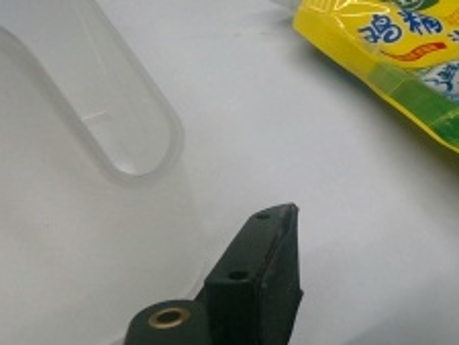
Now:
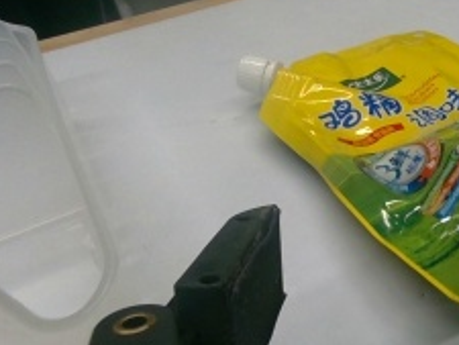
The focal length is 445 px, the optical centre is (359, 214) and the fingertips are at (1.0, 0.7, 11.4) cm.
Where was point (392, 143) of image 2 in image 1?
[438, 59]
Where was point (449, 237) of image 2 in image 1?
out of view
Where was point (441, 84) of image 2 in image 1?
out of view
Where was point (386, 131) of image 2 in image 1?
[428, 49]
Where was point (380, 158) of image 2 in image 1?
[427, 72]
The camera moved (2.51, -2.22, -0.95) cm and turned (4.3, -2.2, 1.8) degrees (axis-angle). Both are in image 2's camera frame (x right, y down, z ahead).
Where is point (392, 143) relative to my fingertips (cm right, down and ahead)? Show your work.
In image 1: (438, 59)
Lens distortion: small
Without the rotation = (438, 59) rotated by (-4.3, 2.2, -1.8) degrees = (449, 92)
Shift in x = 449 - 392 = 57 px
Pixels from centre = 449 - 359 = 90 px
Depth = (focal length * move right - pixels from centre * move ahead) / shift = (445 * 2.51 - 90 * (-0.95)) / 57 = (1116.95 - (-85.5)) / 57 = 1202.45 / 57 = 21.1 cm
Right of the camera = (x - centre x) * depth / focal length = (392 - 359) * 21.1 / 445 = 1.6 cm
Down from the camera = (y - centre y) * depth / focal length = (143 - 214) * 21.1 / 445 = -3.4 cm
From the fingertips = (right, down, depth) - fingertips = (1.6, -3.4, 21.1) - (1.0, 0.7, 11.4) = (0.6, -4.1, 9.7) cm
Would closing now pinch that exact spot? no
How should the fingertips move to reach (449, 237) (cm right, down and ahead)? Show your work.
In image 1: out of view, so can't triangulate
Depth by eye: about 14.8 cm
Right of the camera = (x - centre x) * depth / focal length = (449 - 359) * 14.8 / 445 = 3.0 cm
Down from the camera = (y - centre y) * depth / focal length = (237 - 214) * 14.8 / 445 = 0.8 cm
From the fingertips = (right, down, depth) - fingertips = (3.0, 0.8, 14.8) - (1.0, 0.7, 11.4) = (2.0, 0.1, 3.4) cm
Would closing now pinch that exact spot? no
